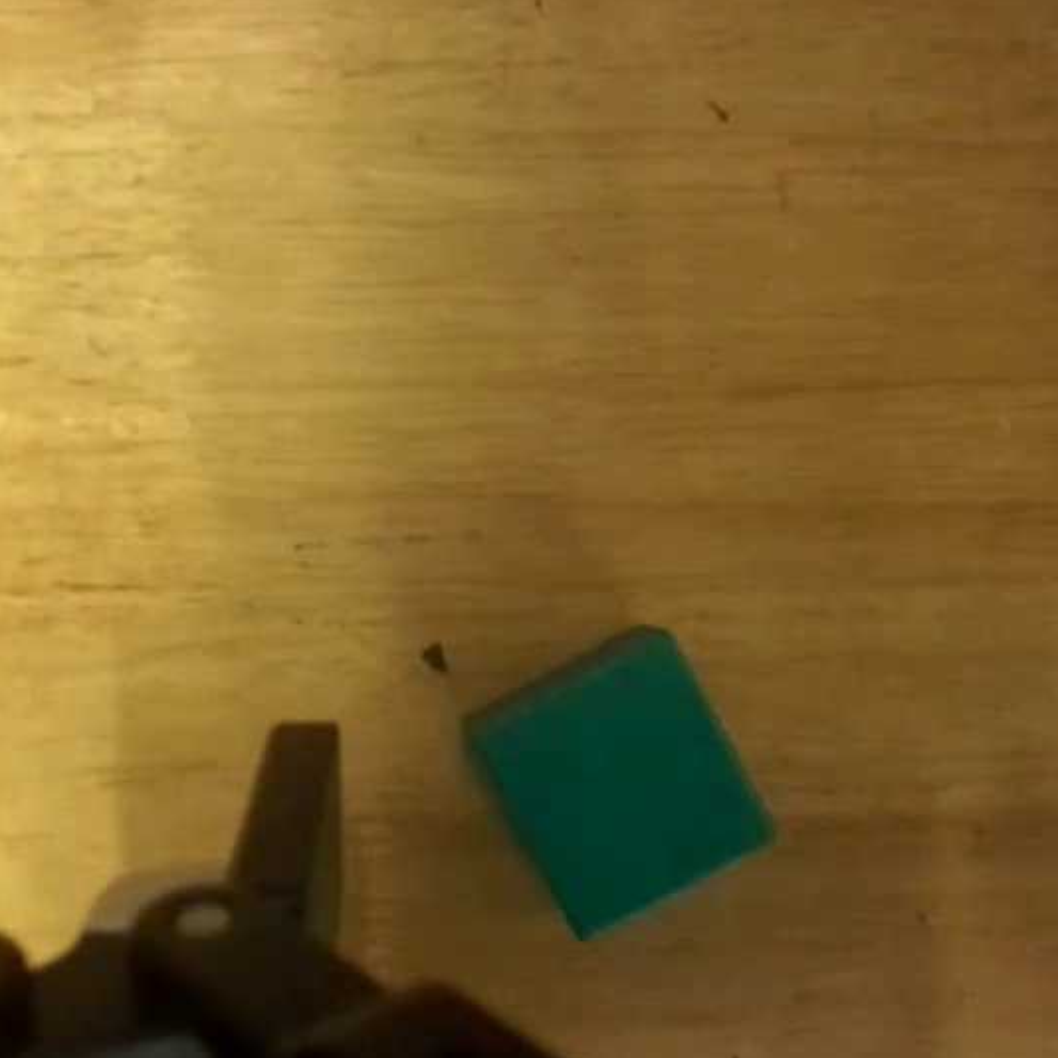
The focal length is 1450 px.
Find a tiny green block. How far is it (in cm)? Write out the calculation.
Position in the image: (609, 767)
Edge pixels: (558, 669), (678, 891)
Apparent size = √((678 - 558)² + (891 - 669)²) = 252 px
Physical size ≈ 3.5 cm
Depth = focal length · physical size / apparent size = 1450 · 3.5 / 252 = 20.1 cm
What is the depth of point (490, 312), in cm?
22.4
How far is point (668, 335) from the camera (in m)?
0.225
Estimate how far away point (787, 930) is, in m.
0.228
